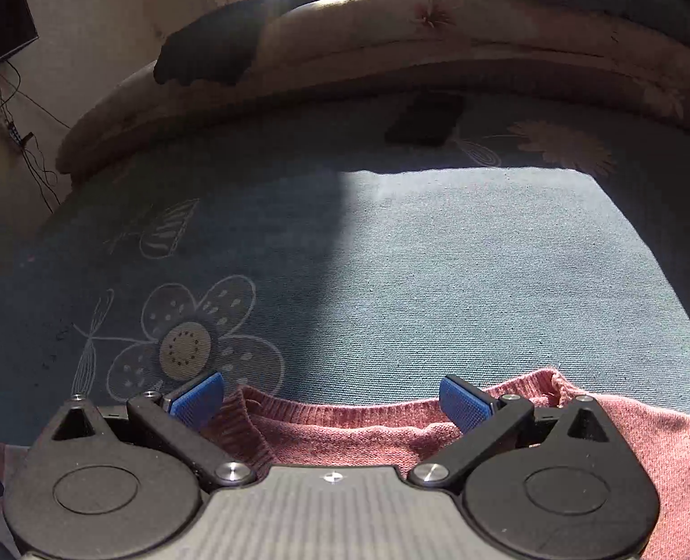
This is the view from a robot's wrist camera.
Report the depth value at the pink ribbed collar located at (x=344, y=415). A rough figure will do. Relative to the camera, the pink ribbed collar located at (x=344, y=415) sits at a depth of 19 cm.
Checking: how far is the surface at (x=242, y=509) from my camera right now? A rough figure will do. The z-distance from the camera to the surface at (x=242, y=509) is 4 cm.
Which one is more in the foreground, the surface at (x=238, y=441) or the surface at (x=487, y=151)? Checking the surface at (x=238, y=441) against the surface at (x=487, y=151), the one with less depth is the surface at (x=238, y=441).
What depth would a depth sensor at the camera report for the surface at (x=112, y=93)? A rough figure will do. The surface at (x=112, y=93) sits 55 cm from the camera.
